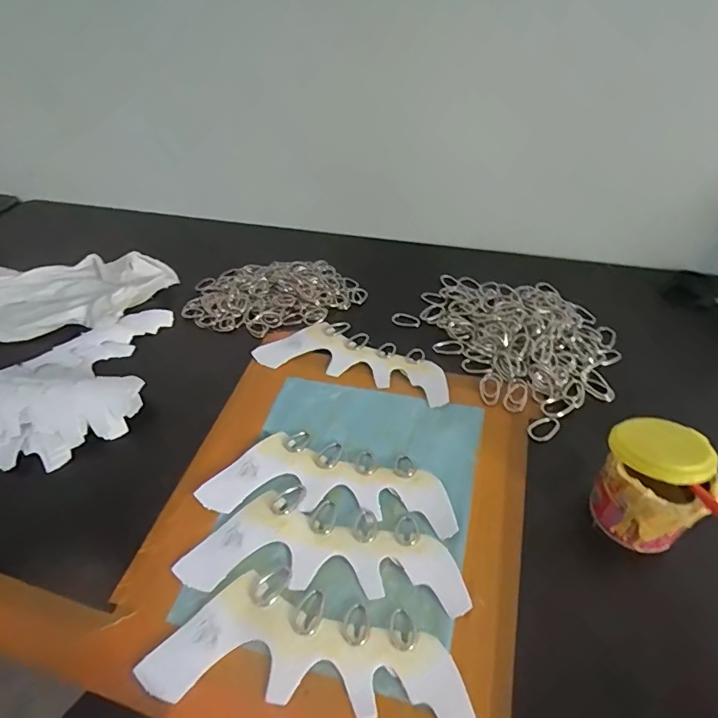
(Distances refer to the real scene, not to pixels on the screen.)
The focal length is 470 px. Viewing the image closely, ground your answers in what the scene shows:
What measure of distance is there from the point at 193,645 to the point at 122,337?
1.180ft

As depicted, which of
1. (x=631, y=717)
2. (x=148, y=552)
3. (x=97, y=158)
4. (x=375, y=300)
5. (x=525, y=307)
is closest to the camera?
(x=631, y=717)

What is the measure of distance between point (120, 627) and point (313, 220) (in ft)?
2.336

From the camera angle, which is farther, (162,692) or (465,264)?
(465,264)

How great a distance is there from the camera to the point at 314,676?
317 millimetres

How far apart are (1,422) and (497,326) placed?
1.689 feet

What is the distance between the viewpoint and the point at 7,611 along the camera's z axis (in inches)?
13.91

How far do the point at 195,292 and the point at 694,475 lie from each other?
59.0cm

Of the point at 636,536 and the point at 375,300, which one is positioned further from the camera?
the point at 375,300

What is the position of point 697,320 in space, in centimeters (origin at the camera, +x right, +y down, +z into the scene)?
(39.7, -4.6, 55.4)

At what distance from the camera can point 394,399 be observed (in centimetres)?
48.0

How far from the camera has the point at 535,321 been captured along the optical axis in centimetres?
51.6

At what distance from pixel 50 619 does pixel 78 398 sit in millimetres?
197

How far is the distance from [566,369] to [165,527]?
1.326ft

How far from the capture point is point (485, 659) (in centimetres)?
31.6

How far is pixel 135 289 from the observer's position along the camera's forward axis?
1.933 feet

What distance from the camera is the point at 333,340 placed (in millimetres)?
546

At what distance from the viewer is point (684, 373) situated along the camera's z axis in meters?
0.557

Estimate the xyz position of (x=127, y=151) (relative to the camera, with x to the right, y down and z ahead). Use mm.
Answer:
(-328, -294, 670)

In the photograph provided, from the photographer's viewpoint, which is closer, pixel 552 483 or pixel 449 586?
pixel 449 586

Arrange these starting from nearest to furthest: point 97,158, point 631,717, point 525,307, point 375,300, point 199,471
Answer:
point 631,717
point 199,471
point 525,307
point 375,300
point 97,158

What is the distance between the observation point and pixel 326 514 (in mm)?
397

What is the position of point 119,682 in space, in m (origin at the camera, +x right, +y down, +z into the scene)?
(-0.163, 0.220, 0.322)
